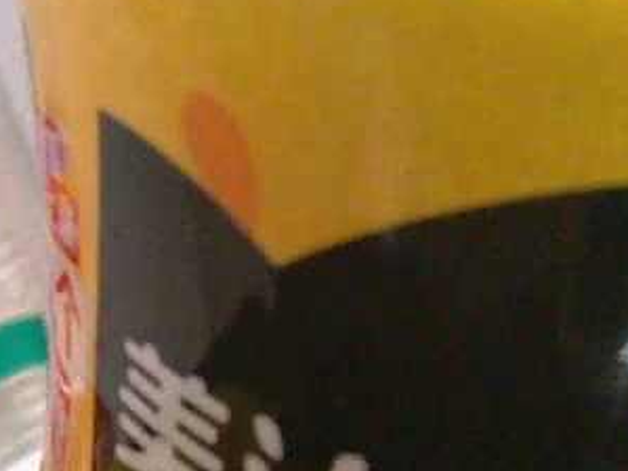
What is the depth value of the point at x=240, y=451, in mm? It's roughly 53 millimeters from the lens.
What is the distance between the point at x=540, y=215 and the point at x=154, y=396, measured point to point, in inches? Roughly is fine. The distance is about 1 inch.
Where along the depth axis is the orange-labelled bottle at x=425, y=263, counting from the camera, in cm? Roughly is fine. 5 centimeters from the camera.
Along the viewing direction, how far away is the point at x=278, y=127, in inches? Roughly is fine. The point at x=278, y=127 sits about 2 inches away.
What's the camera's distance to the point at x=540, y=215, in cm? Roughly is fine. Estimated at 5 centimeters.
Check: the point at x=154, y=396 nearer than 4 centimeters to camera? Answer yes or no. no
